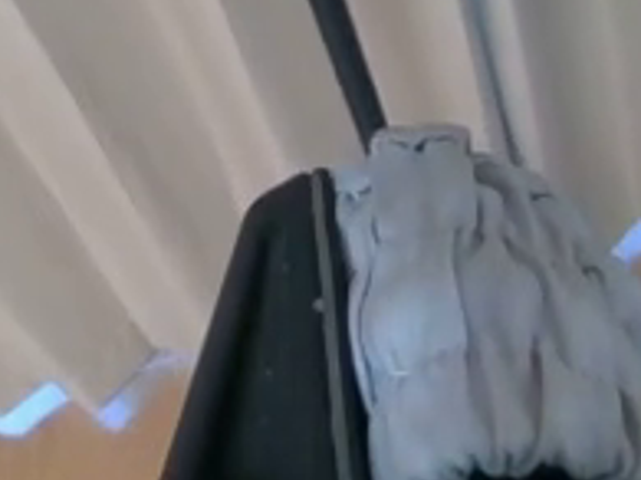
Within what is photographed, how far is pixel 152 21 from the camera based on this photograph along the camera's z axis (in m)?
0.960

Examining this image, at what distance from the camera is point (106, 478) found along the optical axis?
1.393 meters

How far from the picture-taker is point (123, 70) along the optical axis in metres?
1.004

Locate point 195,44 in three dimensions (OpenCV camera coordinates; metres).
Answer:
(-0.115, -0.177, 0.967)

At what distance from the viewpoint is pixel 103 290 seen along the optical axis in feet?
4.140

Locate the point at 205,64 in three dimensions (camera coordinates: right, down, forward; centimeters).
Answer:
(-10.8, -16.2, 98.5)

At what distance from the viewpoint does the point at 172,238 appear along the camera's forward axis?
3.856ft

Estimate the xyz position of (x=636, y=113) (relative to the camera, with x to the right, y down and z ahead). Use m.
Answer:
(0.307, -0.124, 1.063)

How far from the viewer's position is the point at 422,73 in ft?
3.271

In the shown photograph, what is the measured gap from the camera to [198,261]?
121.1cm

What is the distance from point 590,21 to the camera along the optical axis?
38.34 inches

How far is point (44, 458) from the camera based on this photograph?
1.440 meters
